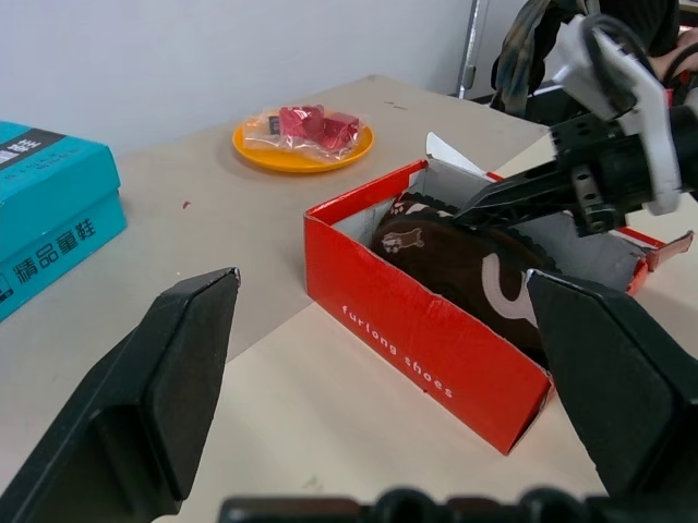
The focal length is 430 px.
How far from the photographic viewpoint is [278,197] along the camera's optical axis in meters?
0.51

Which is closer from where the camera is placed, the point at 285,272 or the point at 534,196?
the point at 534,196

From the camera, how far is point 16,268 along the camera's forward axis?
0.34m

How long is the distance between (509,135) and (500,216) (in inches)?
17.99

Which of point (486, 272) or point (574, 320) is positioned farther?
point (486, 272)

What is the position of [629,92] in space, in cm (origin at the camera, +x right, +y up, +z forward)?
(13.7, 8.4, 20.7)

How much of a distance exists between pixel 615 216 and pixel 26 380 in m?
0.39

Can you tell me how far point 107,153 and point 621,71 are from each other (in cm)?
40.6

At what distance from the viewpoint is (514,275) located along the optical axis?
0.906 ft

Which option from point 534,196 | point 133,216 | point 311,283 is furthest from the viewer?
point 133,216

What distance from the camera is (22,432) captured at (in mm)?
269

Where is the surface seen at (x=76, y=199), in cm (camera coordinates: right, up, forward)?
(-24.3, 5.7, 38.1)

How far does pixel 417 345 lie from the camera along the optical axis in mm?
289

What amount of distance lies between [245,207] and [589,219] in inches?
13.91

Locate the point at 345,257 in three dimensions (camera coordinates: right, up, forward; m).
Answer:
(-0.002, 0.004, 0.311)

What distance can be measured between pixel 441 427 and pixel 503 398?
0.05 meters

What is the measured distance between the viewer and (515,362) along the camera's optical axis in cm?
23.4

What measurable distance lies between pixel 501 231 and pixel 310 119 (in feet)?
1.21

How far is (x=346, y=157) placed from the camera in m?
0.57

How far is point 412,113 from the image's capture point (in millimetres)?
742

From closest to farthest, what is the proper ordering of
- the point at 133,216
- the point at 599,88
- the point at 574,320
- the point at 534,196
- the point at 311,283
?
the point at 574,320 → the point at 599,88 → the point at 534,196 → the point at 311,283 → the point at 133,216

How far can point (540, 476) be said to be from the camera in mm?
255
